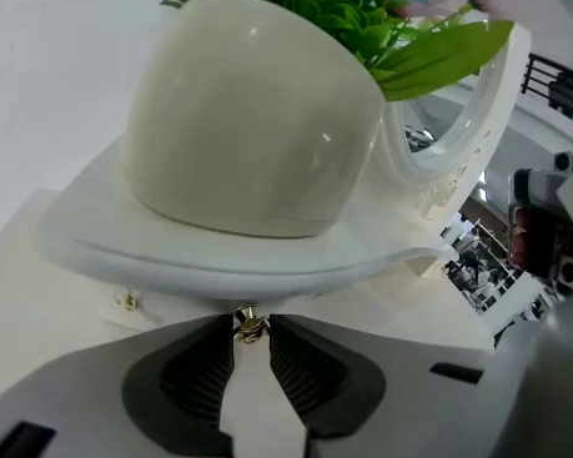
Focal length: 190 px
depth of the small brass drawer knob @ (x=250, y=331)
10.1 centimetres
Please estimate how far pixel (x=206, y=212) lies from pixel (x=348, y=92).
7.1 centimetres
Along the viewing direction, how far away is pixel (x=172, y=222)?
6.6 centimetres
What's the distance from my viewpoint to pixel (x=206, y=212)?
6.6 centimetres
